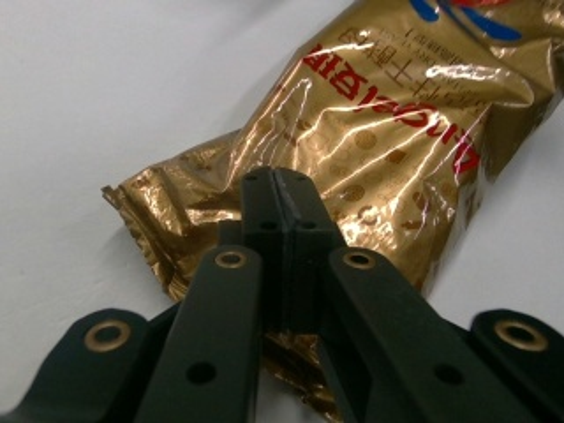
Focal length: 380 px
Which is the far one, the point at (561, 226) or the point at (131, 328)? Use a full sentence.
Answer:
Between the point at (561, 226) and the point at (131, 328), the object deeper in the scene is the point at (561, 226).
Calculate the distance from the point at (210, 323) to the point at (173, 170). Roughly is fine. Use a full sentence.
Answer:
The 3D distance between the point at (210, 323) and the point at (173, 170) comes to 6 cm.
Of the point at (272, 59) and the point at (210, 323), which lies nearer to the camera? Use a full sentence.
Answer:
When the point at (272, 59) and the point at (210, 323) are compared by distance to the camera, the closer is the point at (210, 323).
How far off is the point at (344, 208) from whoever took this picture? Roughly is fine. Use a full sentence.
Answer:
Seen from the camera, the point at (344, 208) lies at a depth of 11 cm.
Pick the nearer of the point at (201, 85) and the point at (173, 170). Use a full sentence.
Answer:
In the comparison between the point at (201, 85) and the point at (173, 170), the closer to the camera is the point at (173, 170).
